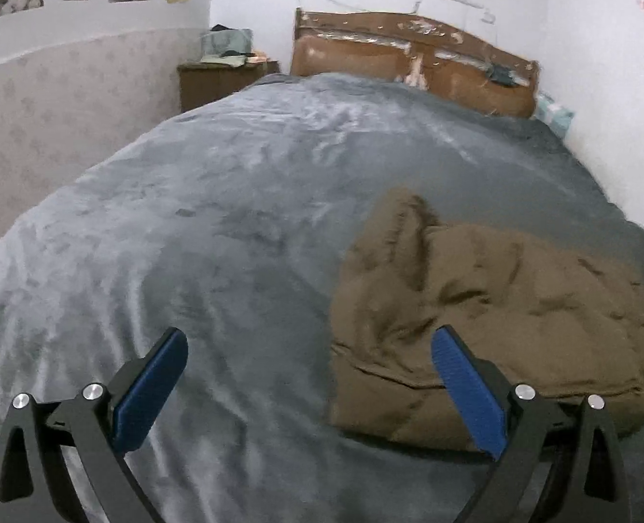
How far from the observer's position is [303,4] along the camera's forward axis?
1667mm

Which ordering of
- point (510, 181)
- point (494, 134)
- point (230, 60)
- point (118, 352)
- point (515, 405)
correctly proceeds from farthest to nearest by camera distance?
point (230, 60)
point (494, 134)
point (510, 181)
point (118, 352)
point (515, 405)

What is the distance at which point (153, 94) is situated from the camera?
1.664 m

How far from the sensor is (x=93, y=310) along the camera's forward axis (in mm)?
292

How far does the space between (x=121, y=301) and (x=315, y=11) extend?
7.921 feet

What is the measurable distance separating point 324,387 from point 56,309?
36.7 cm

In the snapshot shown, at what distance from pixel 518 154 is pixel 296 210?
1.147 metres

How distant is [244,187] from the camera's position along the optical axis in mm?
561

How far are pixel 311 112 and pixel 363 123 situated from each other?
21.4 centimetres

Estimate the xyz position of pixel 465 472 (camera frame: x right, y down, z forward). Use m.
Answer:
(0.147, 0.213, 0.216)

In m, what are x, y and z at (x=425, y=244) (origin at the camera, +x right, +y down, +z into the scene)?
(0.113, -0.017, 0.309)

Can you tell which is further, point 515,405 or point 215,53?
point 215,53

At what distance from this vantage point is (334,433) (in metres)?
0.249

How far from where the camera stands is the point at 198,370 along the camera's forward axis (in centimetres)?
27.7

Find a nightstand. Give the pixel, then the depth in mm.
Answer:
(225, 79), 1788 mm

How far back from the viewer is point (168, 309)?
322 millimetres

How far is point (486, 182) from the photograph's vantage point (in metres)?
0.759

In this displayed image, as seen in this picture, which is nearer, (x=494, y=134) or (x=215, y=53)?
(x=494, y=134)
